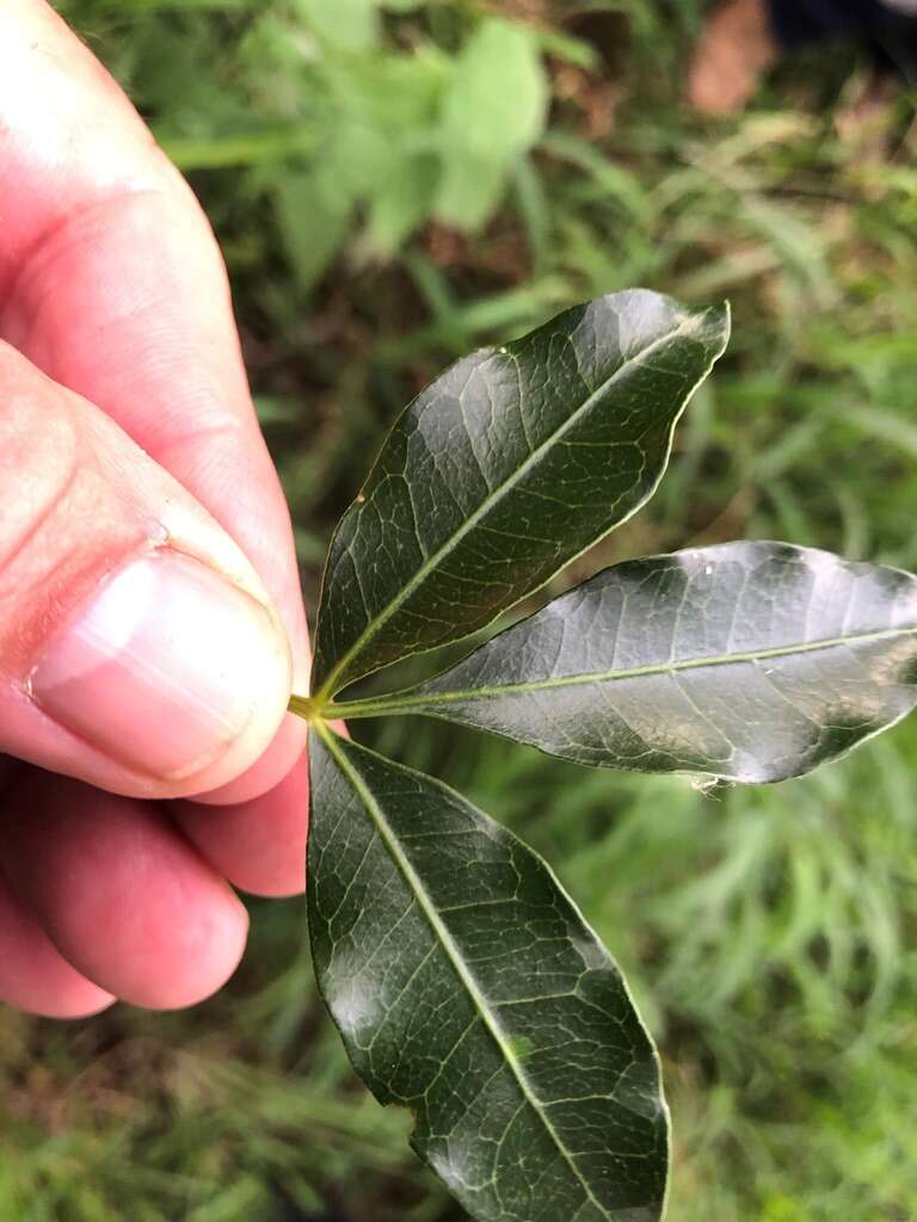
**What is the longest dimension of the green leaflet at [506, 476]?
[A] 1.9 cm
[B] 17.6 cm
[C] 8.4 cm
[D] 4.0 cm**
[D] 4.0 cm

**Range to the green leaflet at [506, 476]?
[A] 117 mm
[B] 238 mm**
[A] 117 mm

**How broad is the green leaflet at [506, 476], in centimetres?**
1.6 cm

